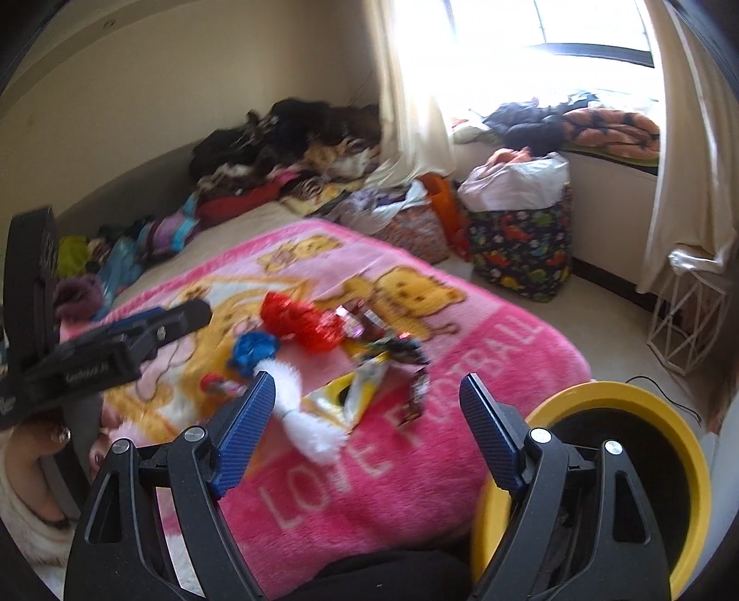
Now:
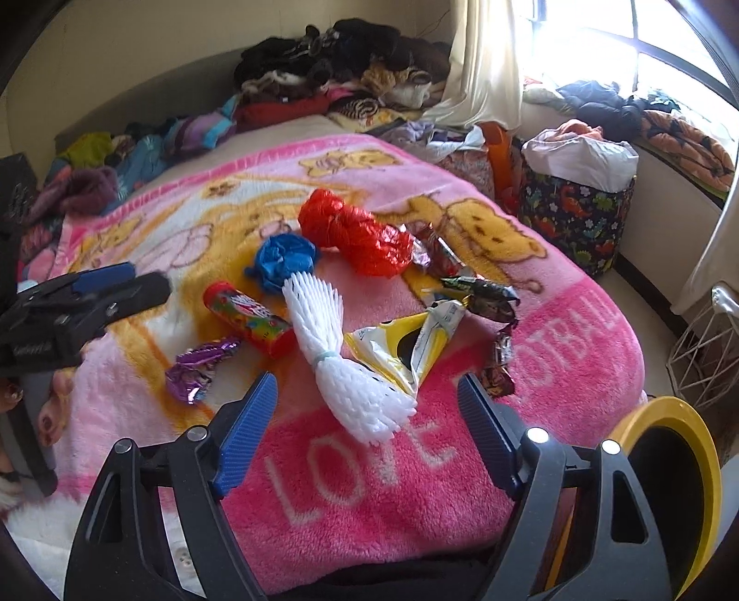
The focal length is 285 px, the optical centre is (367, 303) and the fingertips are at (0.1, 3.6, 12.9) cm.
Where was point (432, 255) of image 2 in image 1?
[365, 325]
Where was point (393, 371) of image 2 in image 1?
[334, 416]
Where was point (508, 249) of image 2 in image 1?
[429, 304]
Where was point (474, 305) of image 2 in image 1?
[394, 358]
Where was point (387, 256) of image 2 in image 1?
[324, 336]
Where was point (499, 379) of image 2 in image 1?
[416, 408]
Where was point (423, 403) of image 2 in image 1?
[363, 434]
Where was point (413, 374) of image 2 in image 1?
[349, 416]
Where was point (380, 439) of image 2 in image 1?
[332, 462]
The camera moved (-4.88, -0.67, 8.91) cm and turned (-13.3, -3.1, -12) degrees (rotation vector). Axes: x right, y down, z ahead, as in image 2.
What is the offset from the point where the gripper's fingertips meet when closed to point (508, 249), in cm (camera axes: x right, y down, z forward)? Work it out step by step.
In image 1: (429, 304)
Lens distortion: too large to triangulate
Depth by eye ≈ 30.3 cm
Right of the camera ≈ 16.8 cm
Down from the camera ≈ -6.4 cm
From the fingertips = (right, down, depth) - fingertips = (16.8, -6.4, 30.3) - (0.1, 3.6, 12.9) = (16.7, -10.0, 17.4) cm
Would closing now pinch that exact spot? no
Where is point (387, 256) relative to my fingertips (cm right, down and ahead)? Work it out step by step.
In image 1: (324, 336)
Lens distortion: small
Without the rotation = (324, 336) rotated by (13.3, 3.1, 12) degrees = (341, 262)
Shift in x = 341 - 387 = -46 px
Pixels from centre = 341 - 367 = -26 px
Depth = (focal length × move right - pixels from centre × move ahead) / shift = (285 × (-4.88) - (-26) × 8.91) / (-46) = (-1390.8 - (-231.66)) / (-46) = -1159.14 / (-46) = 25.2 cm
Right of the camera = (x - centre x) × depth / focal length = (387 - 367) × 25.2 / 285 = 1.8 cm
Down from the camera = (y - centre y) × depth / focal length = (256 - 303) × 25.2 / 285 = -4.2 cm
From the fingertips = (right, down, depth) - fingertips = (1.8, -4.2, 25.2) - (0.1, 3.6, 12.9) = (1.7, -7.8, 12.3) cm
Would closing now pinch that exact spot? no
